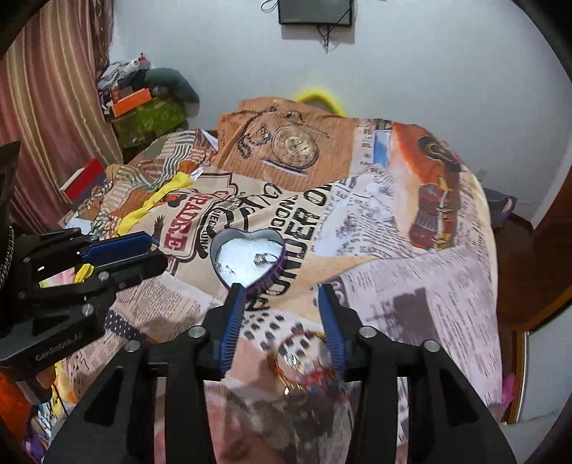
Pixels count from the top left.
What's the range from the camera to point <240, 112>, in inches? Around 21.5 in.
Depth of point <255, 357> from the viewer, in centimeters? The camera is 18.6 cm from point <255, 357>.
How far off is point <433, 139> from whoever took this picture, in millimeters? 499 mm.
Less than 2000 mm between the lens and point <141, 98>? yes
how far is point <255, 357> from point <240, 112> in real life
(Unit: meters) Best guess: 0.593 m.
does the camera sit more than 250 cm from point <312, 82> no
